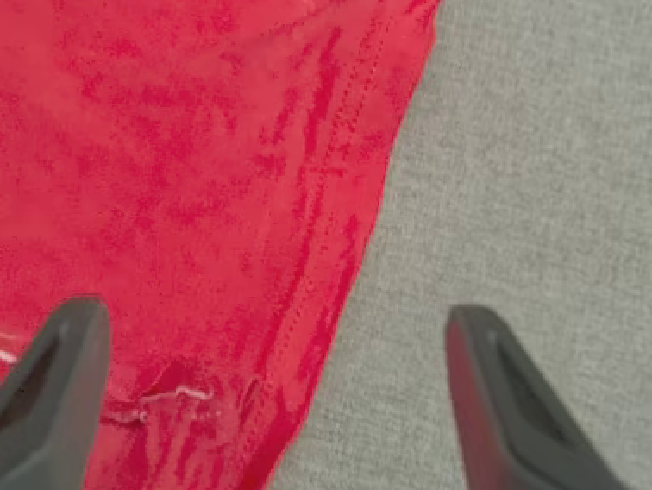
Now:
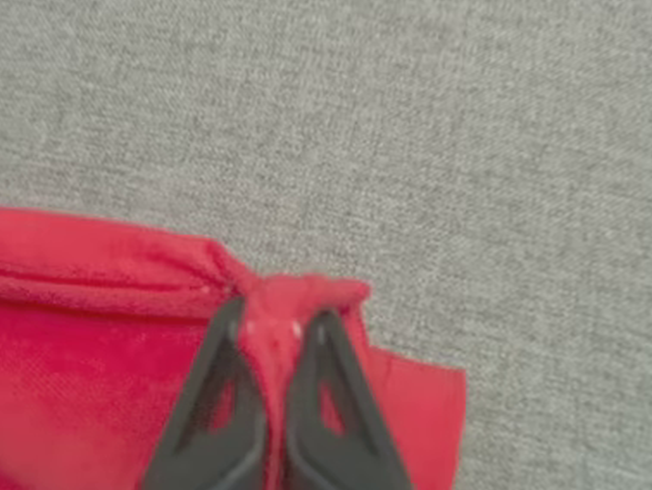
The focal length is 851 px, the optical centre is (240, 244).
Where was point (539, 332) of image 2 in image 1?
[431, 412]
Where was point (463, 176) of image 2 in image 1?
[383, 292]
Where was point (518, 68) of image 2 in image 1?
[427, 211]
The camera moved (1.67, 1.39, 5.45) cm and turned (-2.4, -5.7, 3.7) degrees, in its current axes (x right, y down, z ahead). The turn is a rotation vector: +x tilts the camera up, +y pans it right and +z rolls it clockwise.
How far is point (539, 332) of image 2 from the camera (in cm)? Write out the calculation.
Same point in image 1: (431, 412)
Lens distortion: small
Corrected for the turn = (431, 412) rotated by (2.4, 5.7, -3.7) degrees = (530, 364)
Shift in y = 364 - 332 = 32 px
Pixels from centre = 364 - 244 = 120 px
Depth = (focal length · move down - pixels from centre · move ahead) / shift = (851 · 1.39 - 120 · 5.45) / 32 = (1182.89 - 654) / 32 = 528.89 / 32 = 16.5 cm
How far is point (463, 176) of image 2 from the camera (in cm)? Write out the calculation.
Same point in image 1: (383, 292)
Lens distortion: small
Corrected for the turn = (383, 292) rotated by (2.4, 5.7, -3.7) degrees = (473, 245)
Shift in y = 245 - 176 = 69 px
Pixels from centre = 245 - 244 = 1 px
Depth = (focal length · move down - pixels from centre · move ahead) / shift = (851 · 1.39 - 1 · 5.45) / 69 = (1182.89 - 5.45) / 69 = 1177.44 / 69 = 17.1 cm
